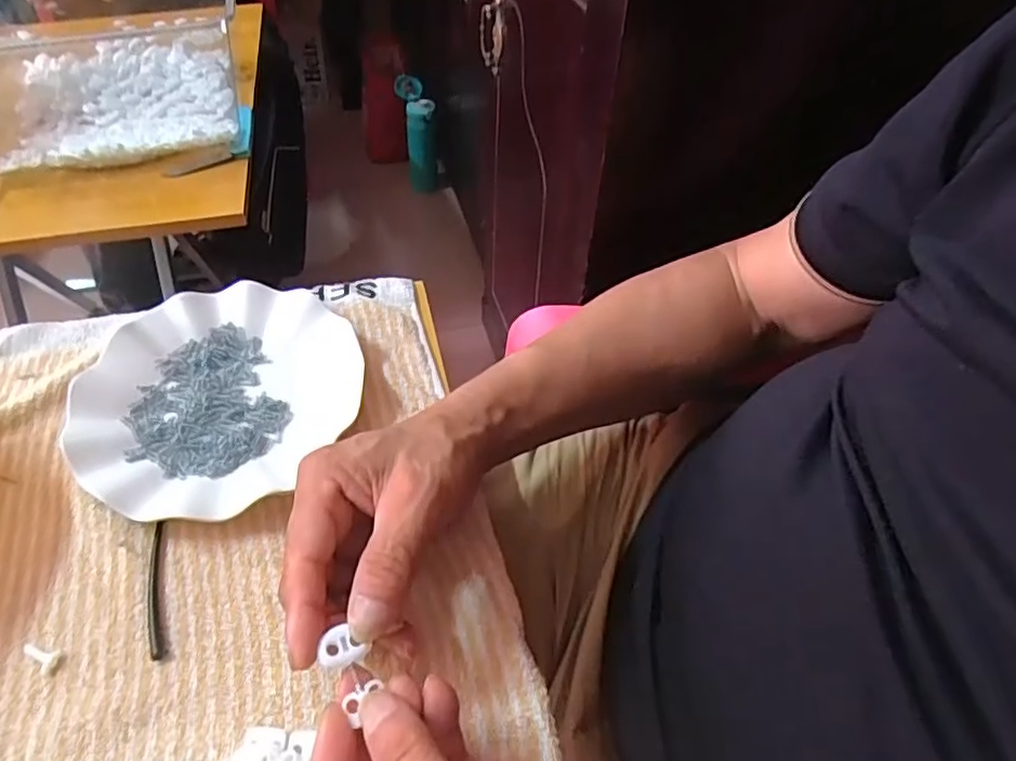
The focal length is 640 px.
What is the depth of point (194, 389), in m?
0.412
